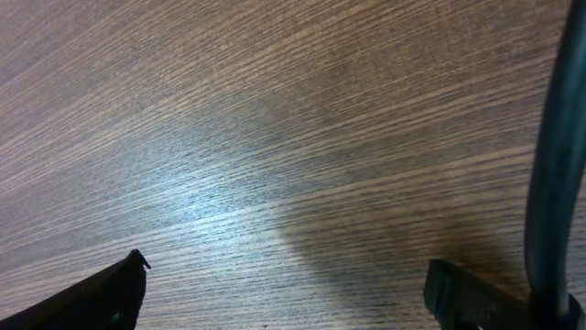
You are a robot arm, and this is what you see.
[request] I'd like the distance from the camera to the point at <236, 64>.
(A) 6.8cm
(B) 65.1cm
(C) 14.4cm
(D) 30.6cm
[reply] (C)
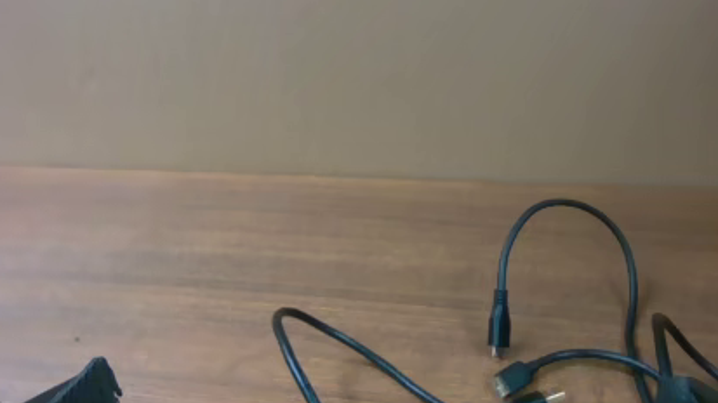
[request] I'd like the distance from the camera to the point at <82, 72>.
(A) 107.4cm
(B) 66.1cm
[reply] (B)
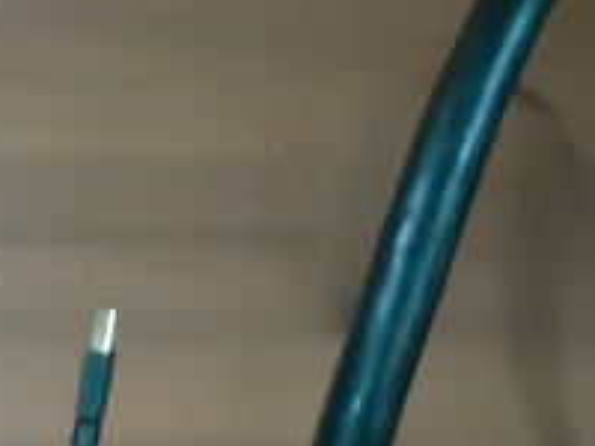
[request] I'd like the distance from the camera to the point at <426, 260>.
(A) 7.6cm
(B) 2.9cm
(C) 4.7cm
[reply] (A)
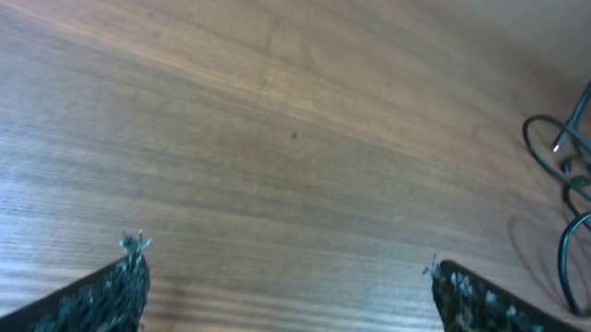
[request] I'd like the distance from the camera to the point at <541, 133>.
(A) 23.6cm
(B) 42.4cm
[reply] (B)
